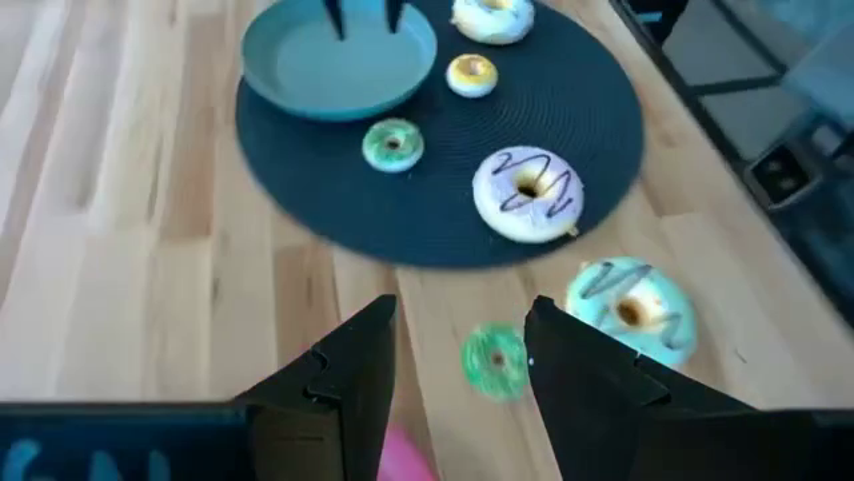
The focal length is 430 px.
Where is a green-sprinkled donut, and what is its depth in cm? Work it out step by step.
Position in the image: (392, 142)
Endpoints: (362, 145), (423, 145)
Size in the image = 423 - 362 = 61 px
True size: about 5.2 cm
Distance from the camera = focal length * true size / size in the image = 430 * 5.2 / 61 = 36.7 cm
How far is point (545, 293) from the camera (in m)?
0.322
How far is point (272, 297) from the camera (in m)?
0.310
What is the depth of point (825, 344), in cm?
31.2
